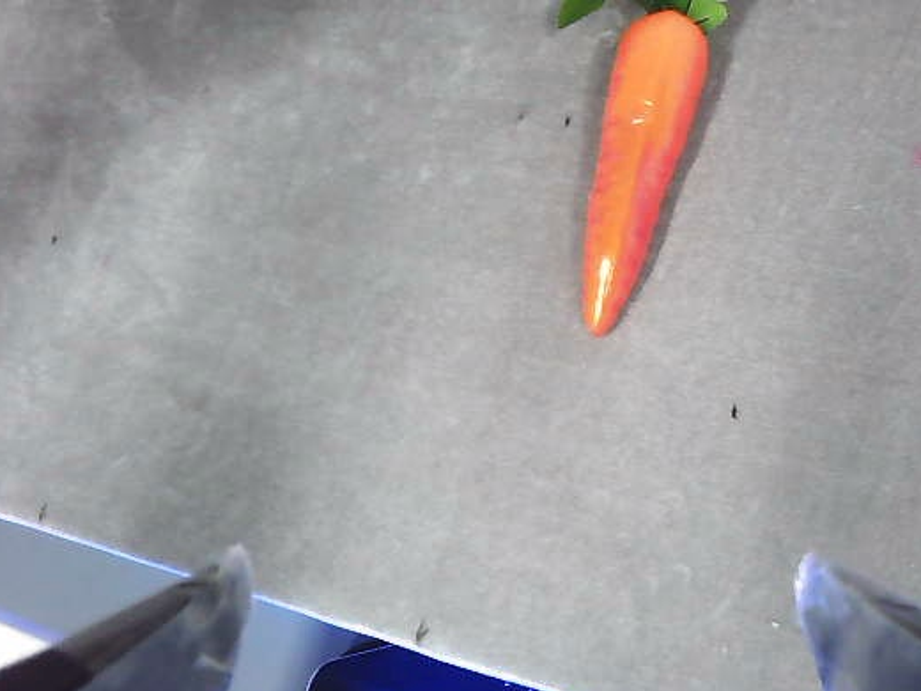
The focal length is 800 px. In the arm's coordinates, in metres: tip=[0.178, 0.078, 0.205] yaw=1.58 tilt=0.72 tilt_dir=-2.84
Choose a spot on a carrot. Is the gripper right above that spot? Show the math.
Carrot: at (640, 160)
Where the gripper would land: (648, 638)
Error right in the image ≈ 0.007 m
Error up in the image ≈ 0.193 m
Image right, in the arm's axes = (cos(yaw), sin(yaw)) = (cos(1.58), sin(1.58)) = (-0.009, 1.000)
Image up, in the arm's axes = (-sin(yaw), cos(yaw)) = (-1.000, -0.009)
Move = error right × image right + error up × image up = 0.007 × (-0.009, 1.000) + 0.193 × (-1.000, -0.009) = (-0.193, 0.005) m
New position = tip + move = (0.178, 0.078) + (-0.193, 0.005) = (-0.015, 0.083) m
Distance to move = √((-0.193)² + 0.005²) = 0.193 m
Lined up (within 0.02 m)? 0.193 ≥ 0.02, so no
